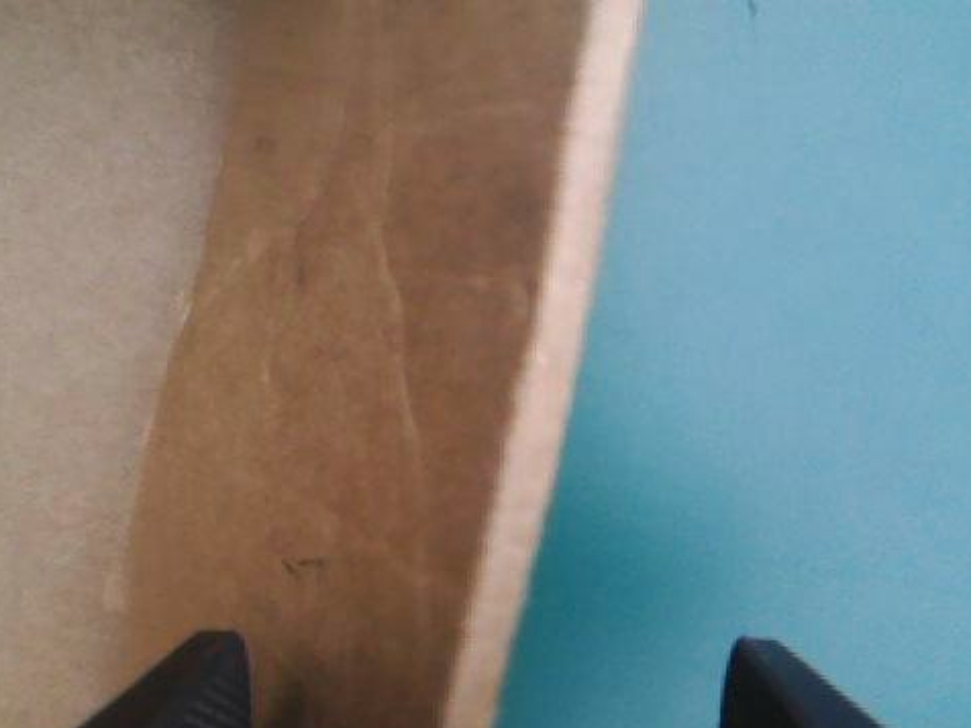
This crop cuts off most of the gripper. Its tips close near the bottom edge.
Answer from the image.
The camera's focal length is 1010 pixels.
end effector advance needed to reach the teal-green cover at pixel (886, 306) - 8 cm
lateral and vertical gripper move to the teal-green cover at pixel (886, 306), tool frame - 7 cm right / 3 cm up
